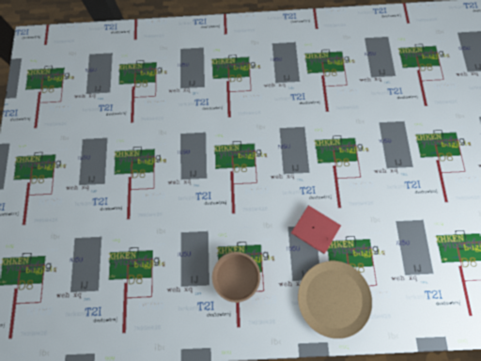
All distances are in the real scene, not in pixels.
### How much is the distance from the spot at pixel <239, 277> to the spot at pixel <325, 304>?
~19.6 cm

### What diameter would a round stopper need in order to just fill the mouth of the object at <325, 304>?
~15.8 cm

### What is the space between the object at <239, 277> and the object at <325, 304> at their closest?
~8.6 cm

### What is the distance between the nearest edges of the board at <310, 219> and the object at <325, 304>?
~1.7 cm

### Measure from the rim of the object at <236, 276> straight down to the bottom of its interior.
~2.6 cm

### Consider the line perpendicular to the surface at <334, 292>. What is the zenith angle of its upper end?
~0 degrees

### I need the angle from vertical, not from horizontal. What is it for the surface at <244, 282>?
~90 degrees

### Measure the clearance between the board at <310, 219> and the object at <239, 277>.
~10.7 cm

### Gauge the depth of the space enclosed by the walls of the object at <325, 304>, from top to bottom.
~0.9 cm

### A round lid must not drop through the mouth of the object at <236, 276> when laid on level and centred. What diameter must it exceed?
~9.7 cm

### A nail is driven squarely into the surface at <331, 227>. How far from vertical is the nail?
~0 degrees

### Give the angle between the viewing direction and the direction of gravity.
~16 degrees

